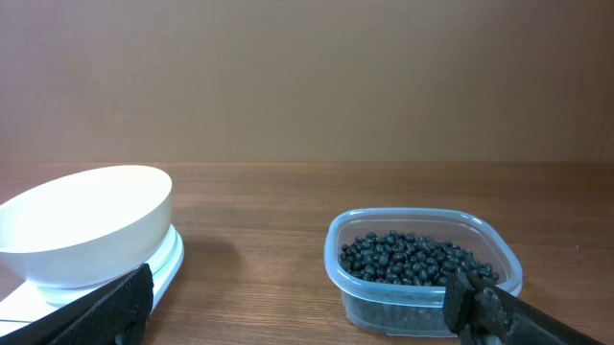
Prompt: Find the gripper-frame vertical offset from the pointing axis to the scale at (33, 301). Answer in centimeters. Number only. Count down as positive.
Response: 17.0

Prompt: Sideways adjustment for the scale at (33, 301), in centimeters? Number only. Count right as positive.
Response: -26.6

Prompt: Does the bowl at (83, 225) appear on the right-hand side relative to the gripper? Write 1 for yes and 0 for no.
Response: 0

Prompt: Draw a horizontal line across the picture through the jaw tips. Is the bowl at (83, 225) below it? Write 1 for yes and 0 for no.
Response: 0

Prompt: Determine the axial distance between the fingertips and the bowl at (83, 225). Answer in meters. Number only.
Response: 0.238

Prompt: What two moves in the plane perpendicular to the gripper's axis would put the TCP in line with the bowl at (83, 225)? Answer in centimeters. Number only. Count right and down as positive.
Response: -26.7, 14.2

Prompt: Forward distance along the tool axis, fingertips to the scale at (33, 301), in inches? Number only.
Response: 5.9

